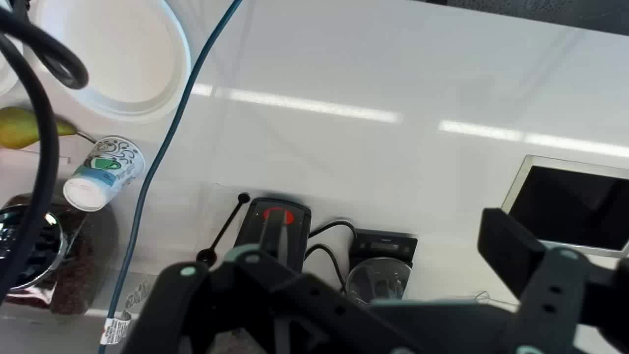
[request] Checking: how far is point column 337, row 293 from my camera right now? (Unit: mm)
[reply] 91 mm.
[request] Checking: how far is point column 198, row 215 from my camera right now? (Unit: mm)
[reply] 700 mm.
[request] Checking: how far is the patterned paper cup at pixel column 110, row 167 from my camera right now? (Unit: mm)
[reply] 569 mm.
[request] Checking: how far is the green pear at pixel column 19, row 128 from my camera right now? (Unit: mm)
[reply] 567 mm.
